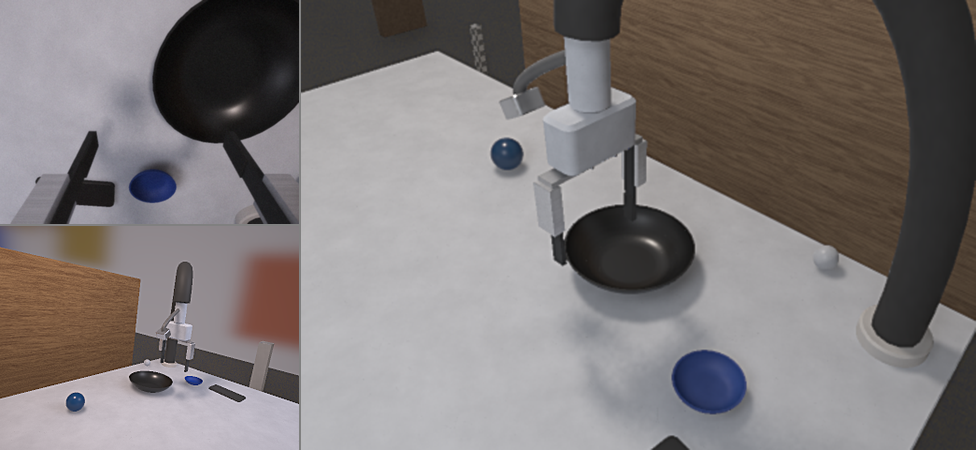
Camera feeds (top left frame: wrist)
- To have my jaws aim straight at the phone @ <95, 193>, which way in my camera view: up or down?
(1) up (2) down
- 2
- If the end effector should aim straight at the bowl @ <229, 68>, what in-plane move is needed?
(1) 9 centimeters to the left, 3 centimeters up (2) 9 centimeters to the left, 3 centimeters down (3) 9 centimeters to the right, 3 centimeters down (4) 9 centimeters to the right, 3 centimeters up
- 4
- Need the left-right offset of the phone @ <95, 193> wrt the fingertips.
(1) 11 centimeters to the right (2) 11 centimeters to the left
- 2
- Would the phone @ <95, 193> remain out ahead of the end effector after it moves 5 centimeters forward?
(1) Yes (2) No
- 1
